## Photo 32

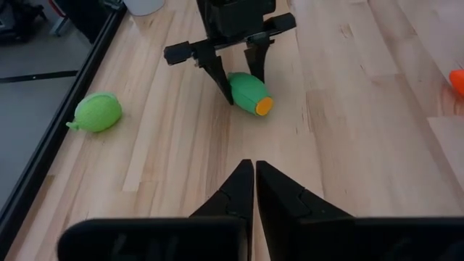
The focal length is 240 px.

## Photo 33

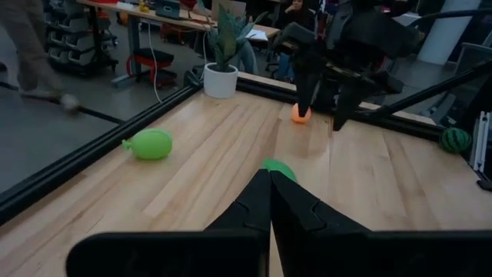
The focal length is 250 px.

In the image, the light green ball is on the left.
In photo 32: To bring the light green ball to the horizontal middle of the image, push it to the right.
